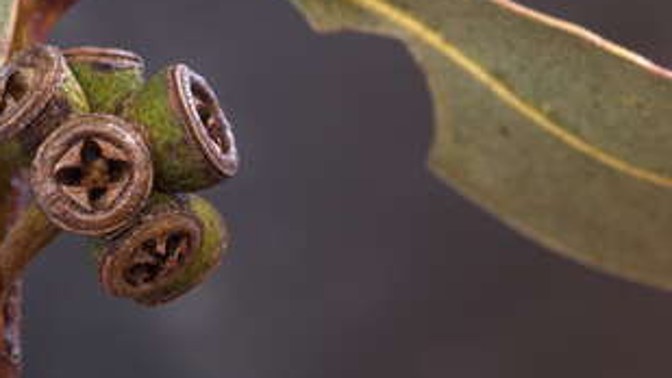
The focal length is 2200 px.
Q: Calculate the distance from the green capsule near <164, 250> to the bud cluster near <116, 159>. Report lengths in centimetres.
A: 0.6 cm
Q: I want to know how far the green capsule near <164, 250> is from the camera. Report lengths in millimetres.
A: 118 mm
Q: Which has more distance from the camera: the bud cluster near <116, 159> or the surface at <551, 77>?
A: the surface at <551, 77>
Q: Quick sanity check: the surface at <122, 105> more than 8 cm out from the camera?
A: yes
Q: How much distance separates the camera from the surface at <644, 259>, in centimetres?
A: 14.9 cm
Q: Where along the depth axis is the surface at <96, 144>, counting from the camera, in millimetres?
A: 117 mm
